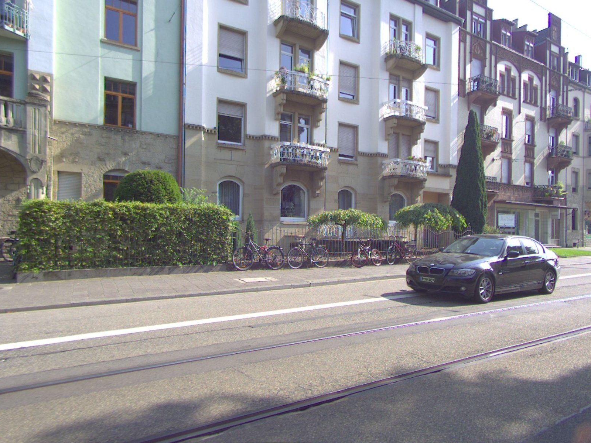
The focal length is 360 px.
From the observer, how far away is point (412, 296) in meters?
8.12

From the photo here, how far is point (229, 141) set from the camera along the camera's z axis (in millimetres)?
17831

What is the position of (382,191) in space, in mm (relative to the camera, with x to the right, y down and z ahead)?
(5307, -1808, 22702)

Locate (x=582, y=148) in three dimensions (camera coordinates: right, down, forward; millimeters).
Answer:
(28289, -6960, 37618)

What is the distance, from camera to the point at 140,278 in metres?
9.17

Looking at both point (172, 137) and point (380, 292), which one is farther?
point (172, 137)

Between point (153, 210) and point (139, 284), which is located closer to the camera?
point (139, 284)

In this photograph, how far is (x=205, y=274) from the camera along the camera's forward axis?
1009 centimetres

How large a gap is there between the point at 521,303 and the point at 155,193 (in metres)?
9.88

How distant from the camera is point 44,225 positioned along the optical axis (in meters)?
8.67

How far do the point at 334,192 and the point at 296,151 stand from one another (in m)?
3.48

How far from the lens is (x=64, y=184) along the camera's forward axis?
14.1 metres

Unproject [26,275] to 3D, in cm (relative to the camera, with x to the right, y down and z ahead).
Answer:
(-649, 125, 842)

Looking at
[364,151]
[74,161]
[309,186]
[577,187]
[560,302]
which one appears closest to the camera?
[560,302]

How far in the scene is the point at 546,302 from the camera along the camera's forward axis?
7751 millimetres

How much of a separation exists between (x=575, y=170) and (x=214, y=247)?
132 feet

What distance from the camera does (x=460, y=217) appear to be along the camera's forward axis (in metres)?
18.3

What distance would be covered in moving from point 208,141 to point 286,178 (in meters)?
4.42

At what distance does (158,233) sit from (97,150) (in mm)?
6857

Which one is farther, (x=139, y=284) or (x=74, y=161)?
(x=74, y=161)

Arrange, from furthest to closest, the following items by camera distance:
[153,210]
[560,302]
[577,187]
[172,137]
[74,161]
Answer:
1. [577,187]
2. [172,137]
3. [74,161]
4. [153,210]
5. [560,302]

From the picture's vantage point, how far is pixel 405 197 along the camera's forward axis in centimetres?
2409

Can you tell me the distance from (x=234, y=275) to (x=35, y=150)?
8072 mm
